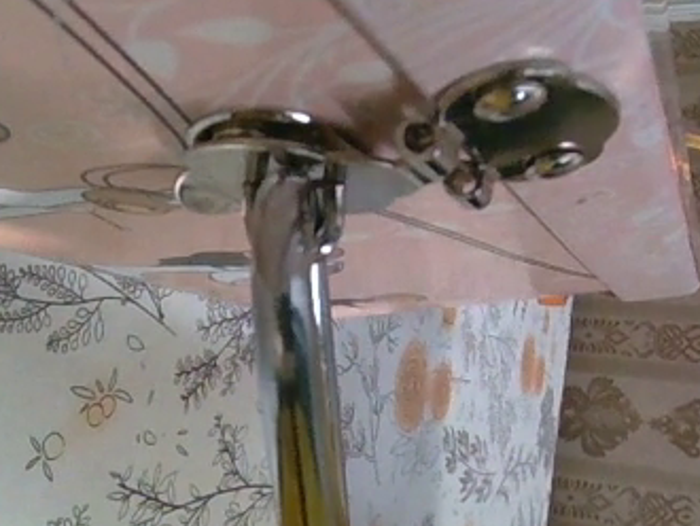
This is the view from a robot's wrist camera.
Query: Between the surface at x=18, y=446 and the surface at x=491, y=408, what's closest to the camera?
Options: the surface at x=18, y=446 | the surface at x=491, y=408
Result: the surface at x=18, y=446
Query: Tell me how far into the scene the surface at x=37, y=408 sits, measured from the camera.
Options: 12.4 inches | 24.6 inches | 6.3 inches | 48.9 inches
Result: 6.3 inches
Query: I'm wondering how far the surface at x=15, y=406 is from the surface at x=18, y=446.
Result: 0.3 inches
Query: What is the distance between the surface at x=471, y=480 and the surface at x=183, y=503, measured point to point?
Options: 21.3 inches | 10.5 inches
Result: 10.5 inches
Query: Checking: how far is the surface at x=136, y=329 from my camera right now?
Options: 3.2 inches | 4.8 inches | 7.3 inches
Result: 7.3 inches
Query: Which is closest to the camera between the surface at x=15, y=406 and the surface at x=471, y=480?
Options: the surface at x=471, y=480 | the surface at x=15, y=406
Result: the surface at x=15, y=406
